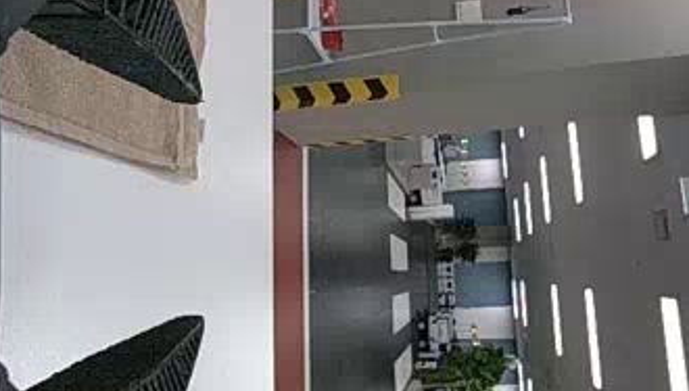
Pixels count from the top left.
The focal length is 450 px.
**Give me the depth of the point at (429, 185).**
The point at (429, 185) is at a depth of 8.944 meters.

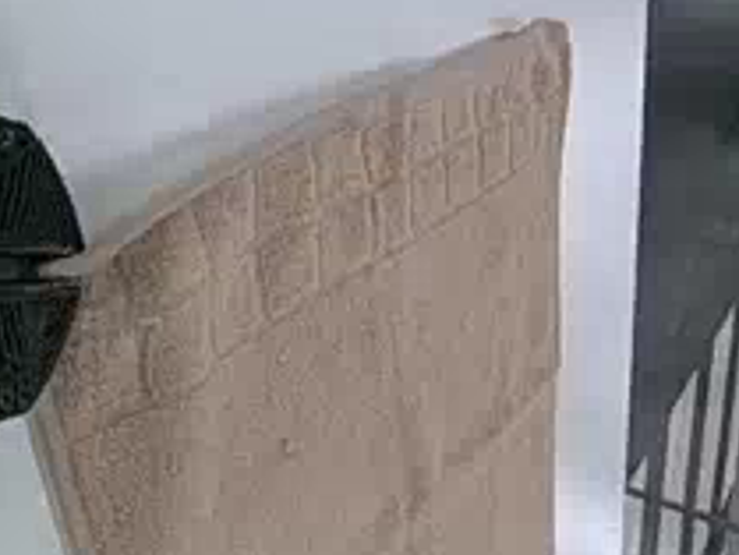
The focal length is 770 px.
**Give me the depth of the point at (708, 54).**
The point at (708, 54) is at a depth of 3.919 meters.

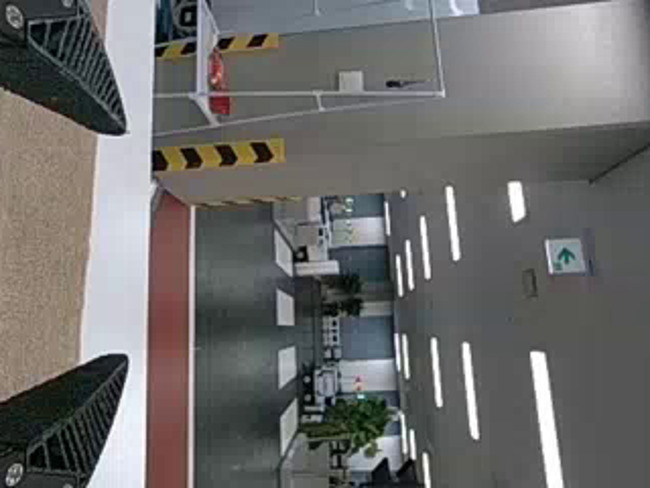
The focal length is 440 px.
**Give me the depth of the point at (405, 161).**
The point at (405, 161) is at a depth of 2.462 meters.

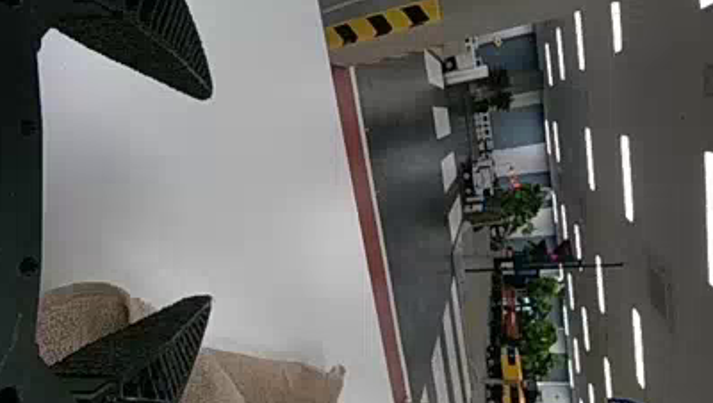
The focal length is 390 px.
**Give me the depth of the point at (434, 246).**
The point at (434, 246) is at a depth of 5.296 meters.

